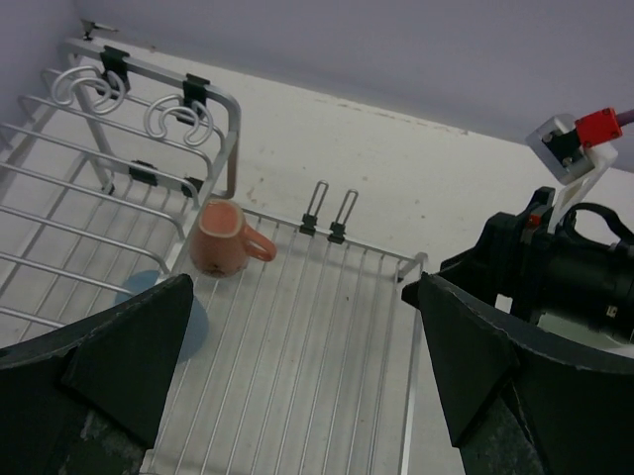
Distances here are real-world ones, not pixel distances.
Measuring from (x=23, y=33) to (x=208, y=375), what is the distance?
526 millimetres

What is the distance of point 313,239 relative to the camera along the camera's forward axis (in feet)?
1.764

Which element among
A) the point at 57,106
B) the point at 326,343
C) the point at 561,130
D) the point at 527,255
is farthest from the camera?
the point at 326,343

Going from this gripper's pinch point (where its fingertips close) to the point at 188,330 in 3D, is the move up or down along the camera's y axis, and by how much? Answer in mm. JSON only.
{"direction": "down", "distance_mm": 62}

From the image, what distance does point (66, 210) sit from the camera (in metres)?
0.490

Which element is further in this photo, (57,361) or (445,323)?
(445,323)

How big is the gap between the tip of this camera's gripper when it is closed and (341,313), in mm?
374

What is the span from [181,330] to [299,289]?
1.213ft

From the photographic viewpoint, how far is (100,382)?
92 millimetres

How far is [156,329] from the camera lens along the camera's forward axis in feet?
0.400

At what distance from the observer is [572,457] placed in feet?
0.210

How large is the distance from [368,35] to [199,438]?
1.983 ft

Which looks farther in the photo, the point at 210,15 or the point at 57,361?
the point at 210,15

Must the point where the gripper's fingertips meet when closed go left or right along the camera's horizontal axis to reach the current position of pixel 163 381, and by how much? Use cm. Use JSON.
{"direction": "left", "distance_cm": 4.5}

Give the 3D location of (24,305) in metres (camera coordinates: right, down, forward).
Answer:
(-0.340, 0.074, 0.434)

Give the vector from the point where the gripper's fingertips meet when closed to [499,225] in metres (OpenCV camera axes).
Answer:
(0.127, -0.035, 0.111)

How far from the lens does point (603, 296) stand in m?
0.235

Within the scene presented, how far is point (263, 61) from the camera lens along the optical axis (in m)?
0.663

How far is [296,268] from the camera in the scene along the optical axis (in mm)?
527

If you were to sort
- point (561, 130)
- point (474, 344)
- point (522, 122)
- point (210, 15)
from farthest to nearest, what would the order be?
point (522, 122) → point (210, 15) → point (561, 130) → point (474, 344)

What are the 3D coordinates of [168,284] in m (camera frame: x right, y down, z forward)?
(-0.055, 0.016, 0.136)

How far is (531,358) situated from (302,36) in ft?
2.127

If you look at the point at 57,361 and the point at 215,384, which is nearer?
the point at 57,361

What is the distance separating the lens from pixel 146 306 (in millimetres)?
116

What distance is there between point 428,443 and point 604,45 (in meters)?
0.628

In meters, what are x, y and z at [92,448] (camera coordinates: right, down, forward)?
(-0.054, 0.048, 0.089)

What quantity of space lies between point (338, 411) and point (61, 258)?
0.382 meters
